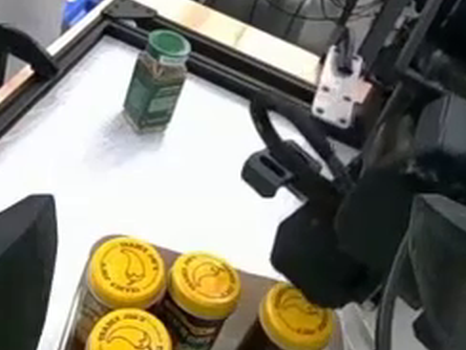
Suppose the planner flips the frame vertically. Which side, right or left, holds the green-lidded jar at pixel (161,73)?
left
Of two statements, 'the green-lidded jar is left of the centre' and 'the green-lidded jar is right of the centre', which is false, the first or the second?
the second
